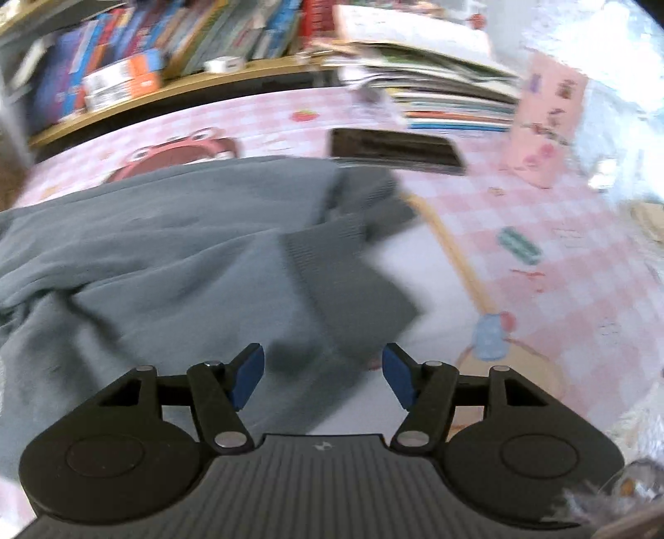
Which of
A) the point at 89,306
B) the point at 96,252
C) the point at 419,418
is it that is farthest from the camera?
the point at 96,252

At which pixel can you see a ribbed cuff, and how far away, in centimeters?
(345, 282), 21.3 centimeters

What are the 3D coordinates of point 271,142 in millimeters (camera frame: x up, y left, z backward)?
(164, 60, -352)

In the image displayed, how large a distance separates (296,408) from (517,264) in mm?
221

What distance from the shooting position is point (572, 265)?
0.236 m

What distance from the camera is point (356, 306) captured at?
20.4 centimetres

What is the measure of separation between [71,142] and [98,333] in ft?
1.795

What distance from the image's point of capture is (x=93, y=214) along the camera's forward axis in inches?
9.69

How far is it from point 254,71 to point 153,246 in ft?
1.311

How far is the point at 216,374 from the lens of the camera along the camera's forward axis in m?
0.090

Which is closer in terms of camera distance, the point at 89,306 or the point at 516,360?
the point at 89,306

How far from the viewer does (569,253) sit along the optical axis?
24.5cm

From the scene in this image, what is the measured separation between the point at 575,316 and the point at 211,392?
28.6cm

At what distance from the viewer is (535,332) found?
0.648 feet

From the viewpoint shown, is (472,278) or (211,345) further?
(472,278)

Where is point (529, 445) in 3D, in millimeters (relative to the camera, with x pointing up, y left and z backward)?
(-36, -44, -47)

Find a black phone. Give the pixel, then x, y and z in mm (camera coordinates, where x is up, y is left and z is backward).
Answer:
[394, 151], at (139, -84, -322)

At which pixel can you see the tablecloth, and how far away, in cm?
(540,270), 23.4 cm

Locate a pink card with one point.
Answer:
(544, 120)

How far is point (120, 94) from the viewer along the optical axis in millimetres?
399

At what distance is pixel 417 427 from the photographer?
5.9 centimetres
